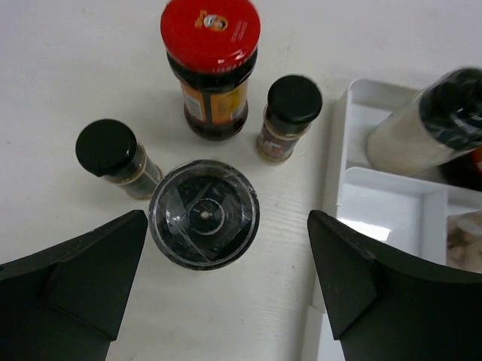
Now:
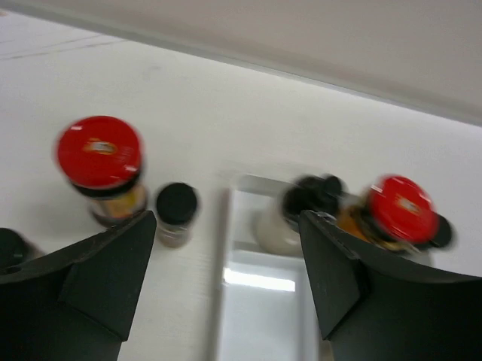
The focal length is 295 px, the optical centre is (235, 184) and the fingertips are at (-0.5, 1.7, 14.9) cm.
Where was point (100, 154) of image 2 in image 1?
[209, 30]
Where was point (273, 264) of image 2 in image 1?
[390, 188]
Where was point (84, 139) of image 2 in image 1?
[194, 10]
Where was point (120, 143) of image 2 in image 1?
[234, 17]
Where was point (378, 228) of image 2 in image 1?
out of view
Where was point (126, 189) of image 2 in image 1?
[234, 81]
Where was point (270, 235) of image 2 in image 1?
[387, 154]
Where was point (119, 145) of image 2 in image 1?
[232, 20]
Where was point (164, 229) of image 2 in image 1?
[273, 133]
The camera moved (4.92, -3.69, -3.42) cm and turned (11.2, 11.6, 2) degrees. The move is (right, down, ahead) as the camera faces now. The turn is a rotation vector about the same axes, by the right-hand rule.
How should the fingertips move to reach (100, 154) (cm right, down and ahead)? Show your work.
Same point in image 1: (209, 30)
Lens distortion: small
With the camera's turn undone = (209, 30) rotated by (-11.2, -11.6, -2) degrees = (147, 95)
Disparity in y = 95 - 154 = -59 px
Pixels from centre = 95 - 184 = -89 px
Depth = (focal length × move down - pixels from centre × move ahead) / disparity = (295 × (-3.69) - (-89) × (-3.42)) / (-59) = (-1088.55 - 304.38) / (-59) = -1392.93 / (-59) = 23.6 cm
Right of the camera = (x - centre x) × depth / focal length = (100 - 235) × 23.6 / 295 = -10.8 cm
Down from the camera = (y - centre y) × depth / focal length = (154 - 184) × 23.6 / 295 = -2.4 cm
Offset = (right, down, depth) - fingertips = (-10.8, -2.4, 23.6) - (-0.5, 1.7, 14.9) = (-10.3, -4.1, 8.7) cm
Is that point where the fingertips would close? no
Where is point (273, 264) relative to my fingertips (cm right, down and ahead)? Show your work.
Same point in image 1: (390, 188)
Lens distortion: small
With the camera's turn undone = (390, 188) rotated by (-11.2, -11.6, -2) degrees = (323, 240)
Disparity in x = 323 - 273 = 50 px
Pixels from centre = 323 - 235 = 88 px
Depth = (focal length × move right - pixels from centre × move ahead) / disparity = (295 × 4.92 - 88 × (-3.42)) / 50 = (1451.4 - (-300.96)) / 50 = 1752.36 / 50 = 35.0 cm
Right of the camera = (x - centre x) × depth / focal length = (273 - 235) × 35.0 / 295 = 4.5 cm
Down from the camera = (y - centre y) × depth / focal length = (264 - 184) × 35.0 / 295 = 9.5 cm
Offset = (right, down, depth) - fingertips = (4.5, 9.5, 35.0) - (-0.5, 1.7, 14.9) = (5.0, 7.8, 20.1) cm
Is that point where the fingertips would close? no
